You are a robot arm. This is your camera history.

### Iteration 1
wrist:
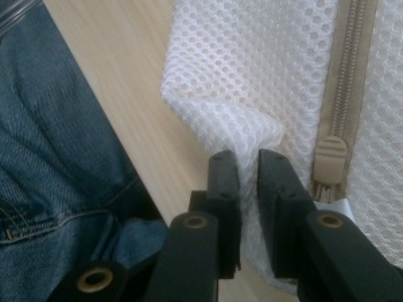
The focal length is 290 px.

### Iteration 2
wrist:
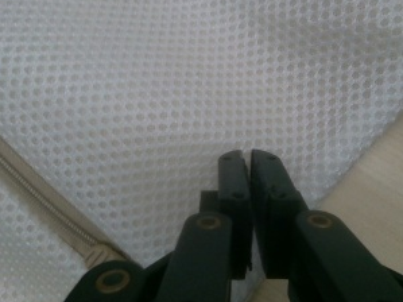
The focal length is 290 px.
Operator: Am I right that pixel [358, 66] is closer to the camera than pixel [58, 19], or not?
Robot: Yes.
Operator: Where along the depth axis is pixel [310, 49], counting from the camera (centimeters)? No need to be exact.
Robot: 11
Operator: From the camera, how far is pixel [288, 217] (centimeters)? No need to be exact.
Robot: 7
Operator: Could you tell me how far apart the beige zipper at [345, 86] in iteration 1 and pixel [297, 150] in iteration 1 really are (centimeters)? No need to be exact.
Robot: 3
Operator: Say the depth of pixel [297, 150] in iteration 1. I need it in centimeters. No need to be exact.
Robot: 11
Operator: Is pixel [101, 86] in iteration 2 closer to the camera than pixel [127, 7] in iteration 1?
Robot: Yes.
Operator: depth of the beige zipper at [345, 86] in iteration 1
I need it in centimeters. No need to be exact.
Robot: 11
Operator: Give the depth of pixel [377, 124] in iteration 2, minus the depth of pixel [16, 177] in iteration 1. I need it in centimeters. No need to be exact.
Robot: -14
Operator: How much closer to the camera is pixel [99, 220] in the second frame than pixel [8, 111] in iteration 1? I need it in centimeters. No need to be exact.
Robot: 15
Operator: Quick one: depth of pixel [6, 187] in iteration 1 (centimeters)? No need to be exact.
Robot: 24
